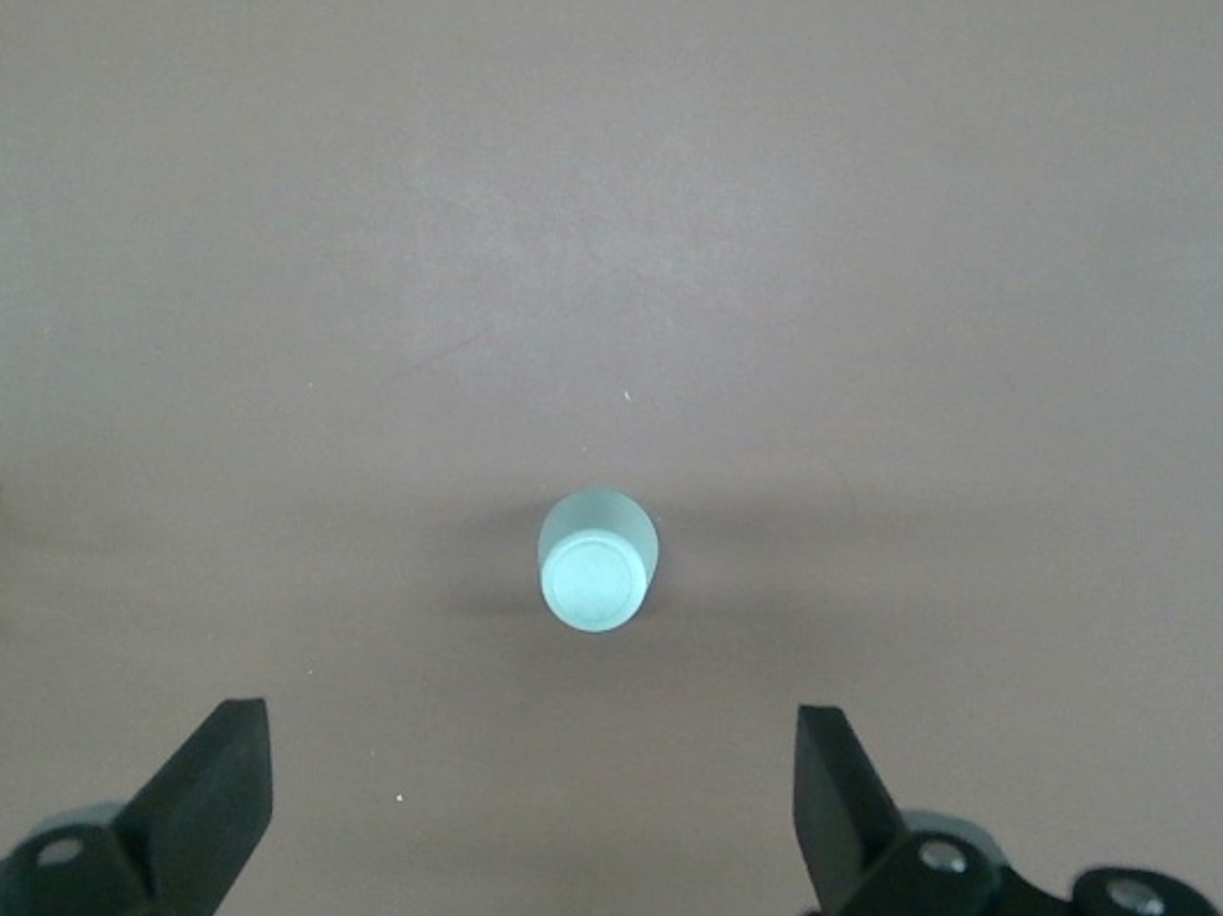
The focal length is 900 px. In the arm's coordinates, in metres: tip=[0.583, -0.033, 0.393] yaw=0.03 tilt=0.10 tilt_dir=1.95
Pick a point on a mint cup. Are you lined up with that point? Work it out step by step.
Mint cup: pixel (598, 538)
Where the gripper would land: (599, 481)
Gap right in the image ≈ 0.001 m
Gap up in the image ≈ -0.020 m
Image right, in the arm's axes = (cos(yaw), sin(yaw)) = (cos(0.03), sin(0.03)) = (1.000, 0.030)
Image up, in the arm's axes = (-sin(yaw), cos(yaw)) = (-0.030, 1.000)
Move = gap right × image right + gap up × image up = 0.001 × (1.000, 0.030) + (-0.020) × (-0.030, 1.000) = (0.002, -0.020) m
New position = tip + move = (0.583, -0.033) + (0.002, -0.020) = (0.585, -0.053) m
Length of the move = √(0.002² + (-0.020)²) = 0.02010 m
Lined up (within 0.02 m)? 0.02010 ≥ 0.02, so no
